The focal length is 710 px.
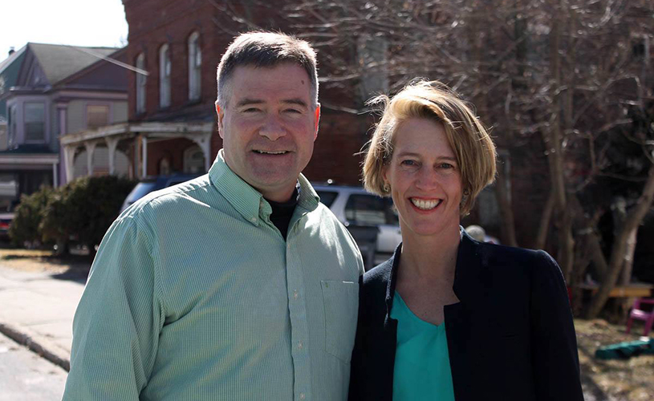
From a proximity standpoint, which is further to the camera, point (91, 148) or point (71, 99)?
point (71, 99)

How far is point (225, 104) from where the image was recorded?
8.81ft

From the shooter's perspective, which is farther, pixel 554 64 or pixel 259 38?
pixel 554 64

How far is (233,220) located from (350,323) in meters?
0.65

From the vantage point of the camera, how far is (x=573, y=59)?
9.35 metres

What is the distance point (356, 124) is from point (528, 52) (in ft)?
21.3

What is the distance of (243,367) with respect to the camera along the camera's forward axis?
2.36 m

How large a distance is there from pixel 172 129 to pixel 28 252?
6819 millimetres

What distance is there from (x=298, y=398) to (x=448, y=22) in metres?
10.3

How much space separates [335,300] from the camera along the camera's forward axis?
9.00 ft

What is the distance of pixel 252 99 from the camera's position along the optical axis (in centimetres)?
260

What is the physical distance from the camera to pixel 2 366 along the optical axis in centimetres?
779

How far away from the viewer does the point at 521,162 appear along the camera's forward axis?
700 inches

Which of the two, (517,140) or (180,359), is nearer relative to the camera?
(180,359)

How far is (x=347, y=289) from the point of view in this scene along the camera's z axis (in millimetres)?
2844

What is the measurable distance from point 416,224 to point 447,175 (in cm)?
22

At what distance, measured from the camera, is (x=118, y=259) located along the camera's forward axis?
227 cm

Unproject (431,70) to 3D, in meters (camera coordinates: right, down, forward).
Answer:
(1.48, -1.85, 10.08)

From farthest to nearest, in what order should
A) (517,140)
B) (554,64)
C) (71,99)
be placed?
(71,99), (517,140), (554,64)

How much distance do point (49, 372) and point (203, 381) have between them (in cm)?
585

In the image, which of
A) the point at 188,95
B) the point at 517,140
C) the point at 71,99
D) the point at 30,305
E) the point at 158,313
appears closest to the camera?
the point at 158,313

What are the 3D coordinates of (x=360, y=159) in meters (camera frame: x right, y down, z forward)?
(0.85, -1.04, 17.86)

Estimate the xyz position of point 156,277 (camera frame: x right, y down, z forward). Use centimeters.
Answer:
(-56, 25, 232)
